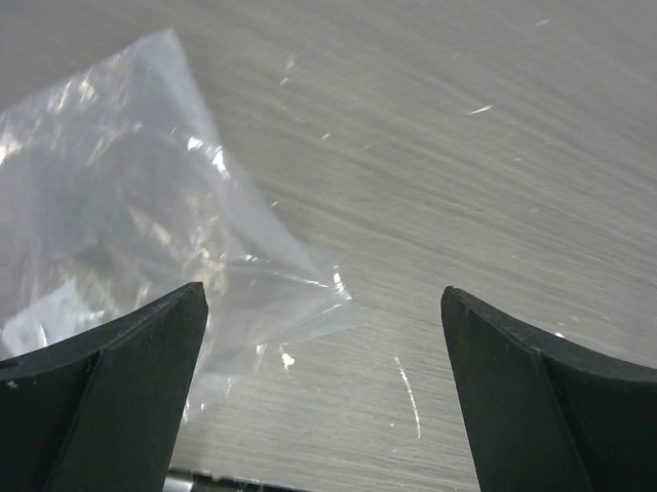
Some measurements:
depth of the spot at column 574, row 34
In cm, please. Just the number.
41.7
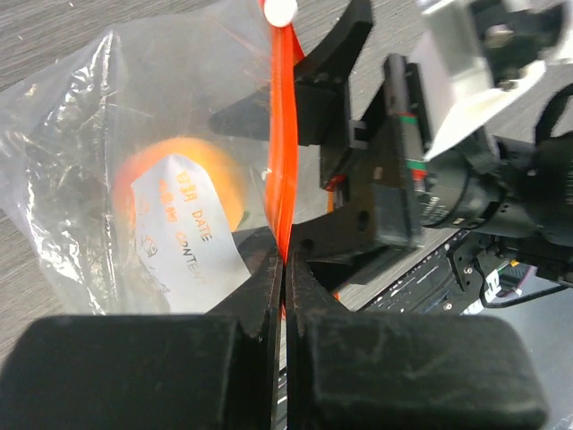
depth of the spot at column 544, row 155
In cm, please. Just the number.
15.9
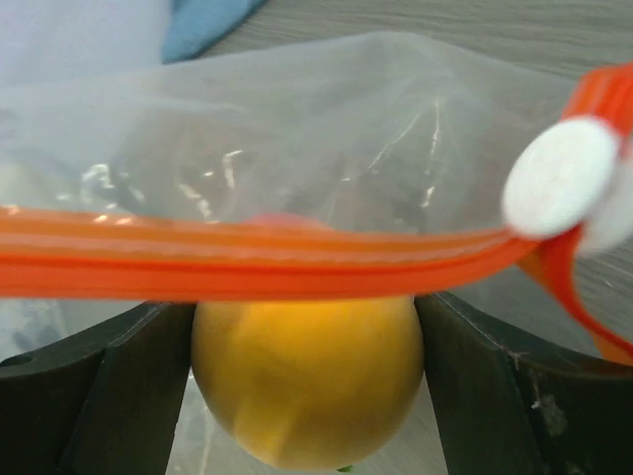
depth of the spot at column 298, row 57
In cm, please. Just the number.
36.6
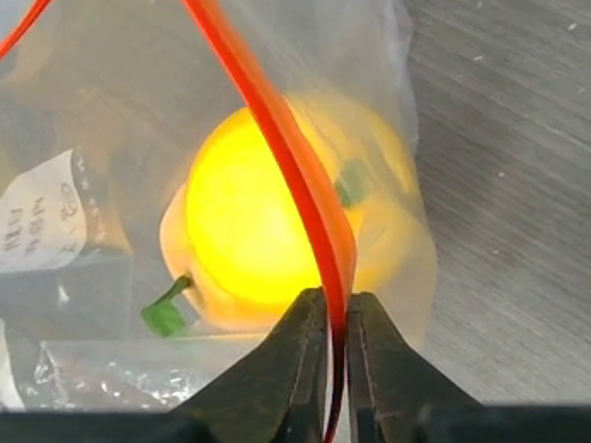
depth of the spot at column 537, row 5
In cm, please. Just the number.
28.7
